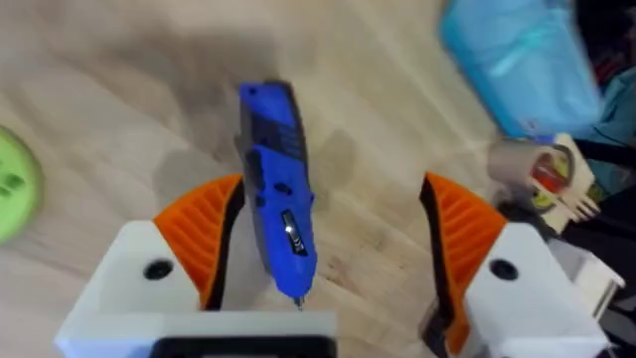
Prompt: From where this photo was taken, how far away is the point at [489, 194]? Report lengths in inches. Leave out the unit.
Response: 20.0

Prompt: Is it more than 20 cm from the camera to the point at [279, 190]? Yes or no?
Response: yes

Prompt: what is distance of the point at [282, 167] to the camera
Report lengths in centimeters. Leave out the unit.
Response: 31.2

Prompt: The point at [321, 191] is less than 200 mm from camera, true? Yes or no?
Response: no

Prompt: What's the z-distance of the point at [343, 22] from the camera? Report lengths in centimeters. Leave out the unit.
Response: 33.7

